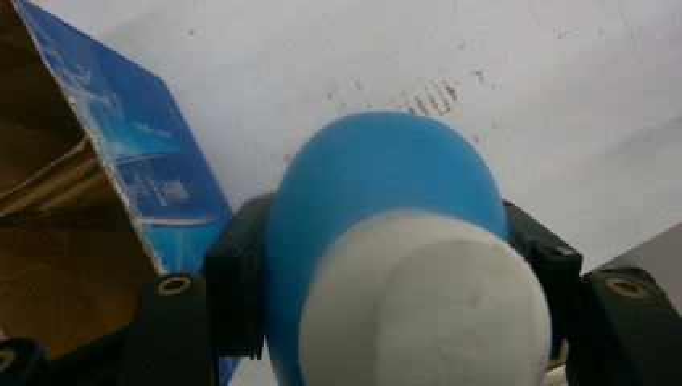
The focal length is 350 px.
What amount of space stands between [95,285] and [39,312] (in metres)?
0.050

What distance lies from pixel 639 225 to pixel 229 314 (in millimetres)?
456

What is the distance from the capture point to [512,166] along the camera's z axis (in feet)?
1.195

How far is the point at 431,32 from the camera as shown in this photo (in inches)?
13.93

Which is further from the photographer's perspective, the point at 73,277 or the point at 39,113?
the point at 39,113

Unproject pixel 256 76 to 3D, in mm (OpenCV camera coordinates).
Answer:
(-85, -118, 350)

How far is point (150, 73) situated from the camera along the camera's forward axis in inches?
12.65

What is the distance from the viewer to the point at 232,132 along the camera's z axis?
1.155 ft

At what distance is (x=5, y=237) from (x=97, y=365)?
23.1 centimetres

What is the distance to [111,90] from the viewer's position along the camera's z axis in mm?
233

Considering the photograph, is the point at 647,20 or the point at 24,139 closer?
the point at 24,139

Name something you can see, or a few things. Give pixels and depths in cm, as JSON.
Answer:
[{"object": "blue box", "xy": [153, 172], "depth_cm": 23.3}]

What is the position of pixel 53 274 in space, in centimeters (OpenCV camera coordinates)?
(-20.0, 5.6, 24.0)

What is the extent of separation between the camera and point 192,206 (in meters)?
0.268

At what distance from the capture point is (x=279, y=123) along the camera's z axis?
1.159 feet

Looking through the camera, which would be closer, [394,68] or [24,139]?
[24,139]

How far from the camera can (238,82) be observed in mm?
350

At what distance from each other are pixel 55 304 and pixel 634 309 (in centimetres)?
30.2
